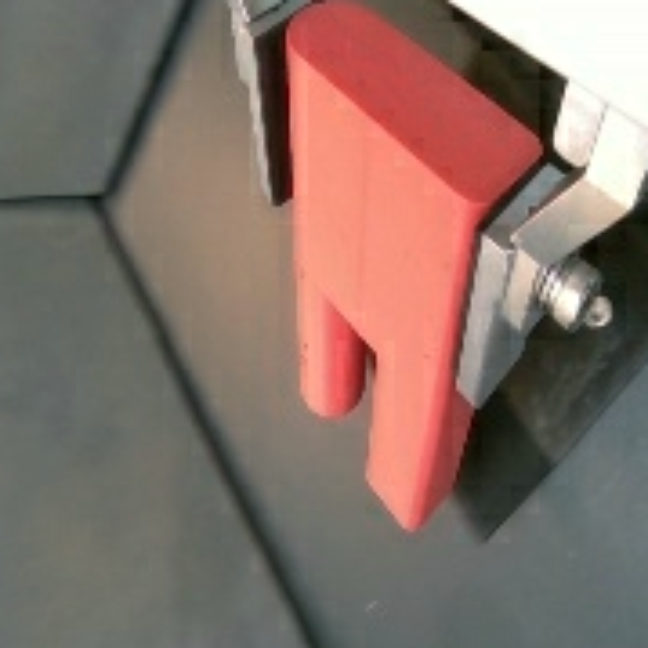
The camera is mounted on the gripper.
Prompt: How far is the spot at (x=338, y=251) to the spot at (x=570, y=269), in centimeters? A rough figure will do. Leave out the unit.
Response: 6

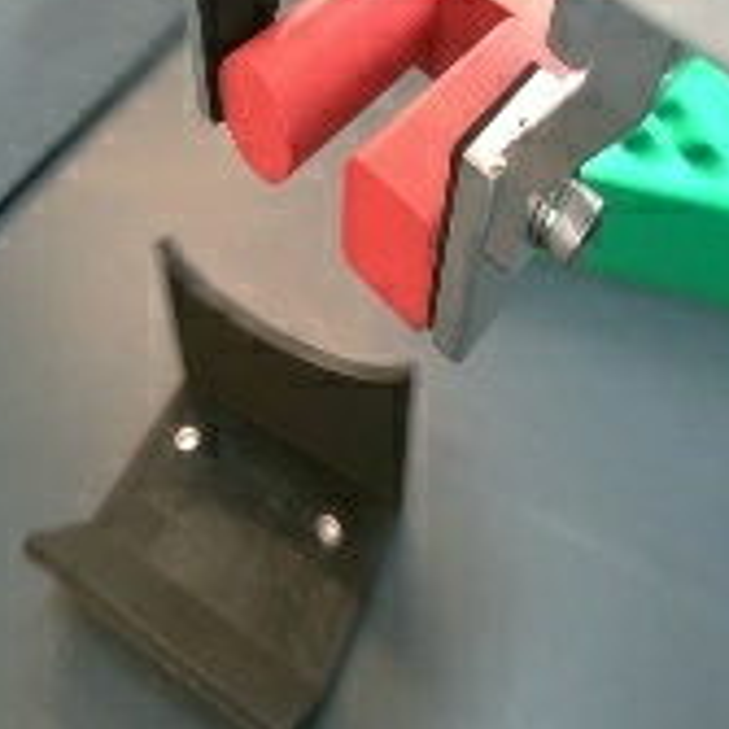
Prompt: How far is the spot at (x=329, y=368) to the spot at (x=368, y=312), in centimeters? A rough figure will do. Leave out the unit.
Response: 10

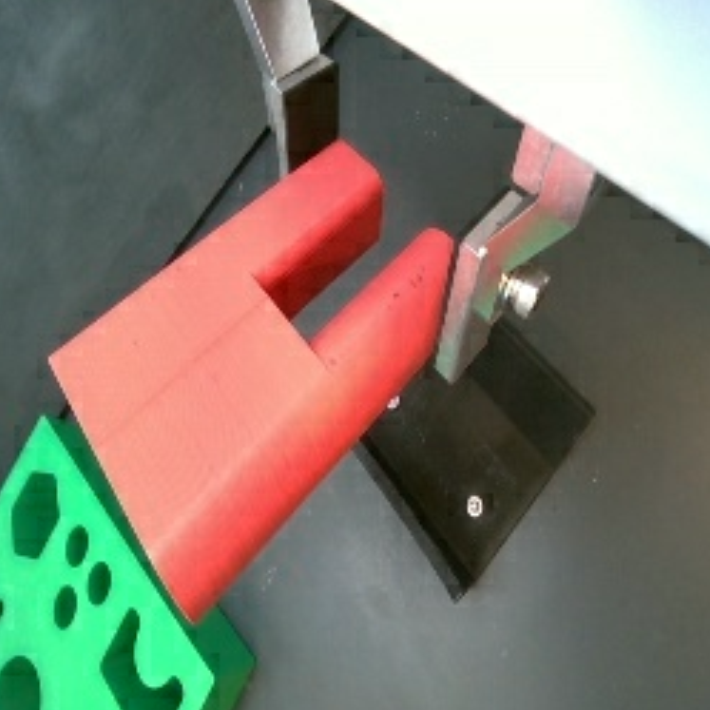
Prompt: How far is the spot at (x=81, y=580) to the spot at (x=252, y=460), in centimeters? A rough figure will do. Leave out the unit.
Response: 28

